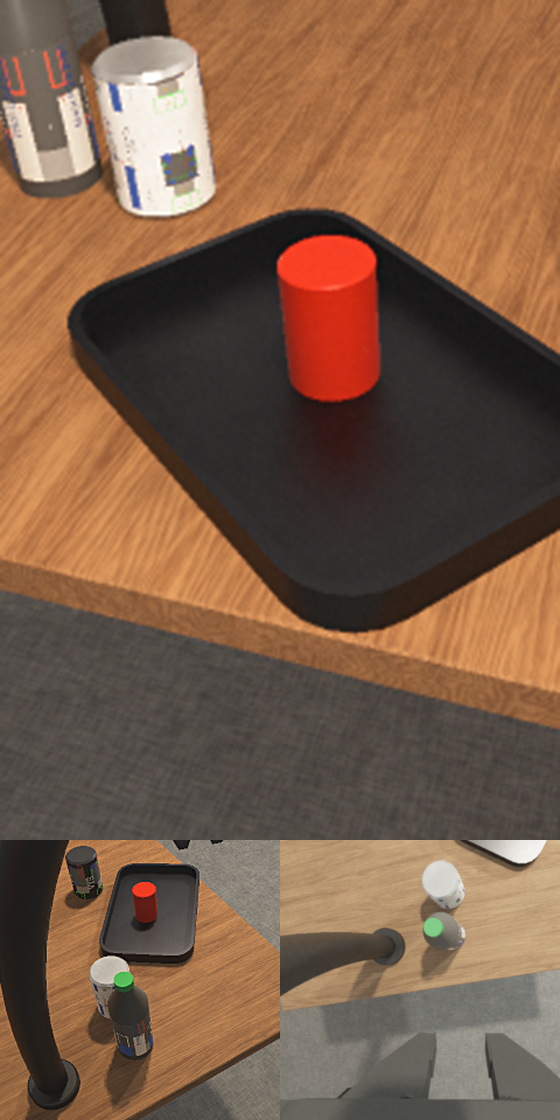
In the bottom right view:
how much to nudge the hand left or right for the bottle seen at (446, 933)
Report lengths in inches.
left 1.0 inches
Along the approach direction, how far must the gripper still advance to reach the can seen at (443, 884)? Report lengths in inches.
~15.5 inches
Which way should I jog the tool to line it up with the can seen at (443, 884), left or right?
left
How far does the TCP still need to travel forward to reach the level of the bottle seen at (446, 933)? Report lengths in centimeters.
~31.2 centimeters
